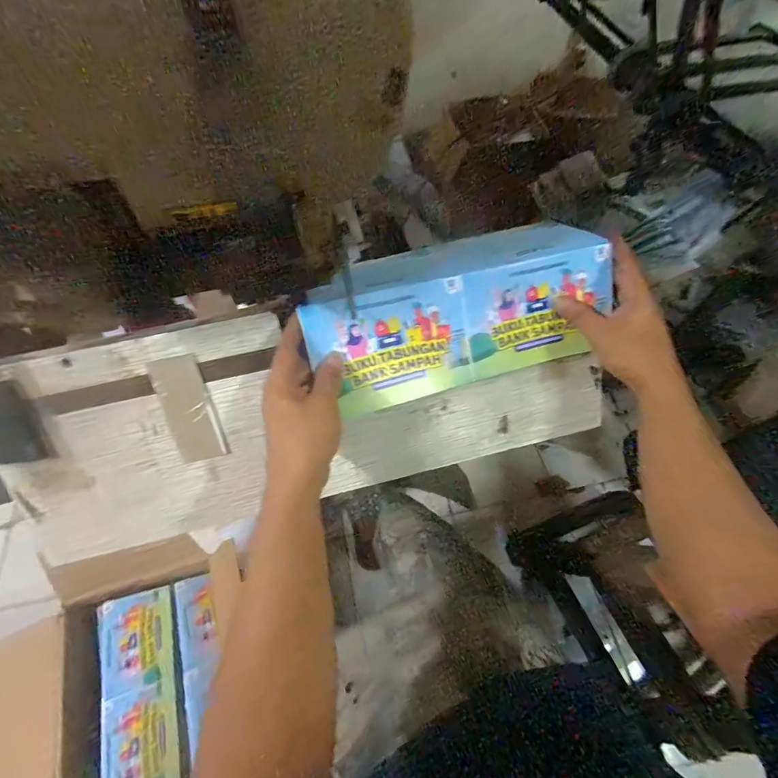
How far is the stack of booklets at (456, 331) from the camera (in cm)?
40.3
